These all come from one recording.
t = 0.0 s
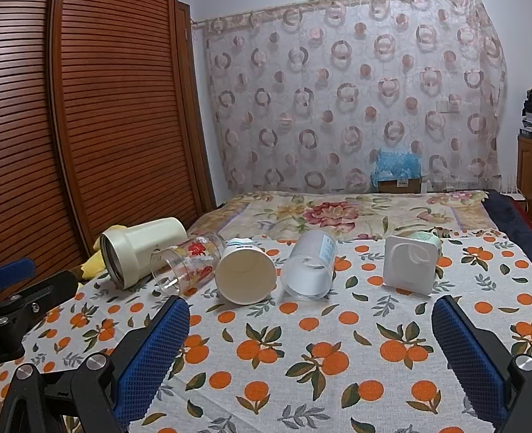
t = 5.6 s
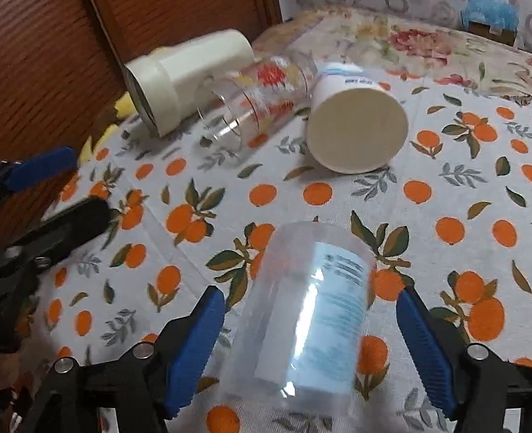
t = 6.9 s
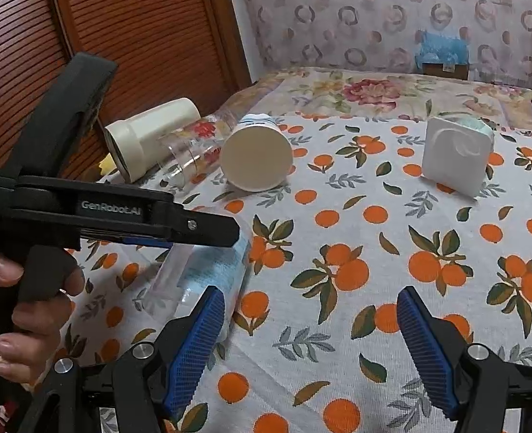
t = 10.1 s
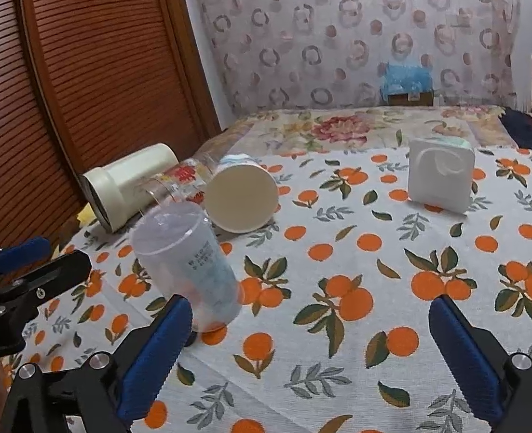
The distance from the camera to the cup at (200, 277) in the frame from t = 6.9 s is 0.18m.
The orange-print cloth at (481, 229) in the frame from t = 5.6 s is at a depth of 0.16m.
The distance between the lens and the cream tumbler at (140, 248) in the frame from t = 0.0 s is 0.42m.
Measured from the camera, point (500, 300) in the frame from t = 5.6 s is 0.13m away.
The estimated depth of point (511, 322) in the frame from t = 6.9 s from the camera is 0.13m.
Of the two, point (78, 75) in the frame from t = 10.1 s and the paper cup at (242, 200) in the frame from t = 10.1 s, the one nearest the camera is the paper cup at (242, 200) in the frame from t = 10.1 s.
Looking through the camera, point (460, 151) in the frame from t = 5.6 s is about 0.20m away.
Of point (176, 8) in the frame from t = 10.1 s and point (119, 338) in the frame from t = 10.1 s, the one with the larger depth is point (176, 8) in the frame from t = 10.1 s.
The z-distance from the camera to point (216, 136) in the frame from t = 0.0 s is 2.46m.
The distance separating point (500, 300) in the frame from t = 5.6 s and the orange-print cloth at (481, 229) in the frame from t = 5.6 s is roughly 0.05m.
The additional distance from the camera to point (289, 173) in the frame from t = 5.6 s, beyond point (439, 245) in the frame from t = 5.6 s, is 0.07m.
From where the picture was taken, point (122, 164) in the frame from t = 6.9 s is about 0.42m away.
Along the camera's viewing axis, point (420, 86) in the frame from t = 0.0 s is 1.75m out.
